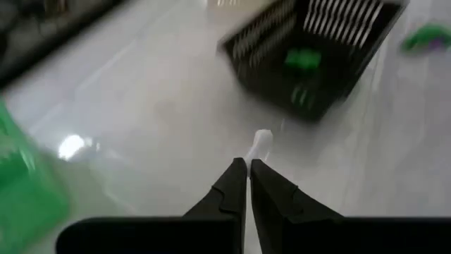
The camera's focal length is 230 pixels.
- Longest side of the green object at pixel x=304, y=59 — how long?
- 1.4 inches
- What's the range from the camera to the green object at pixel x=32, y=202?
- 5.7 inches
